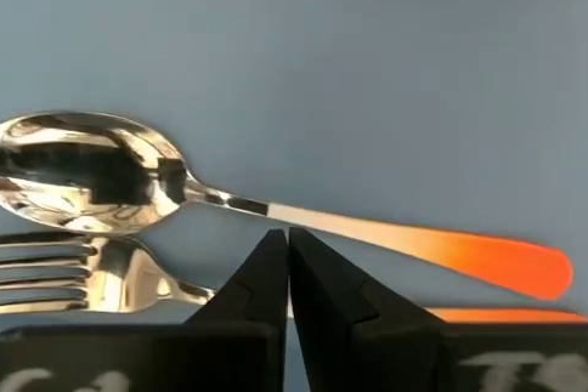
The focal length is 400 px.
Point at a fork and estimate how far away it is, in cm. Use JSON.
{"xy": [106, 277], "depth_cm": 11.5}
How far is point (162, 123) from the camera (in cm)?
11.2
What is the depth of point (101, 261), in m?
0.12
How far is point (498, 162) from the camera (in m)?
0.12
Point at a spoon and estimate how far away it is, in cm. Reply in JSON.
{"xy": [82, 171], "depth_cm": 10.7}
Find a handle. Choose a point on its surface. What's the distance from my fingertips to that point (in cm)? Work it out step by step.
Where the fingertips would meet: pixel (285, 246), depth ≈ 11.0 cm
Handle: pixel (525, 266), depth ≈ 11.7 cm
Ahead = object depth − fingertip depth = 11.7 − 11.0 = 0.7 cm
Right of the fingertips ≈ 7.3 cm
Down from the fingertips ≈ 0.8 cm
Distance = √(ahead² + right² + down²) = √(0.7² + 7.3² + 0.8²) = 7.4 cm
